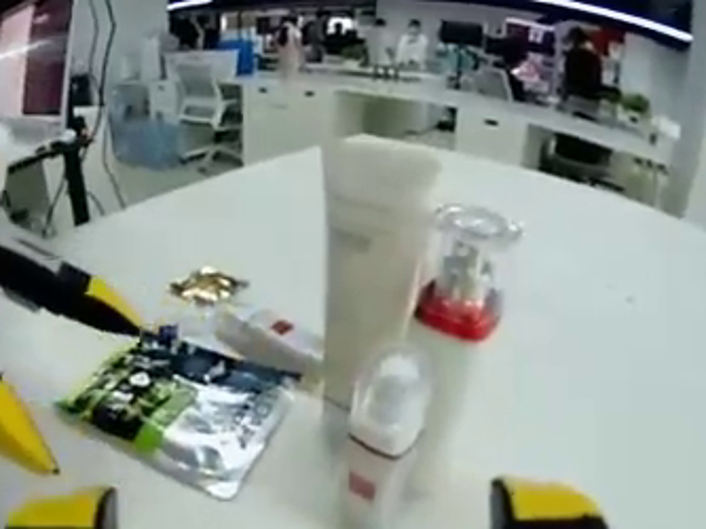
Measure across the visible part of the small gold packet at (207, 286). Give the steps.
Actual size ≈ 8.3 cm
Edge pixels: (168, 286), (246, 286)
Size in pixels = 246 - 168 = 78 px
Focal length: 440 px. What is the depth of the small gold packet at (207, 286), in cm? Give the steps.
Distance from the camera = focal length × actual size / size in pixels = 440 × 8.3 / 78 = 46.8 cm
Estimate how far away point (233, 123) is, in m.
3.330
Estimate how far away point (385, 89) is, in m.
2.580
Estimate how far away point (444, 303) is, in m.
0.191
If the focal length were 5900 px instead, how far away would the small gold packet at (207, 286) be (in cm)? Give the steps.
Distance from the camera = focal length × actual size / size in pixels = 5900 × 8.3 / 78 = 627.8 cm
